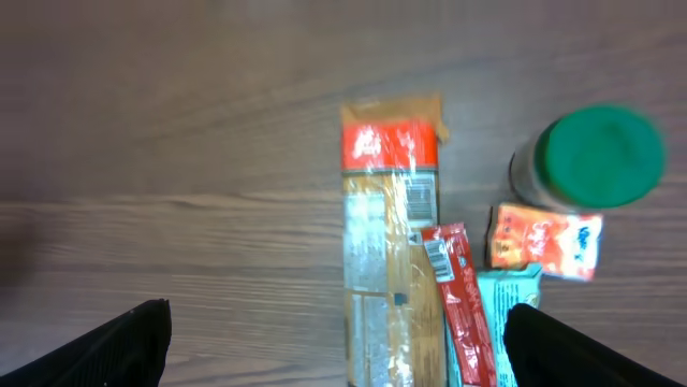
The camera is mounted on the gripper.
[request] Say the depth of the green-lidded jar near (596, 156).
a: 35.5 cm b: 21.3 cm c: 59.1 cm d: 98.3 cm
[reply] b
[request] What depth would a depth sensor at the camera report for the small orange sachet near (546, 242)?
a: 14.1 cm b: 26.9 cm
[reply] b
[request] Estimate depth: the thin red stick packet near (461, 301).
a: 56.0 cm b: 117.7 cm c: 247.6 cm d: 26.6 cm
[reply] d
[request] How far is the teal packet near (497, 305) from where the picture was taken?
a: 13.9 cm b: 7.2 cm c: 26.7 cm d: 3.8 cm
[reply] c
[request] Which one is more in the foreground, pixel (511, 302) or pixel (69, 348)?
a: pixel (69, 348) b: pixel (511, 302)
[reply] a
[request] How far from the camera would you say pixel (476, 44) is?
a: 20.2 cm b: 31.6 cm c: 49.5 cm d: 77.4 cm
[reply] b
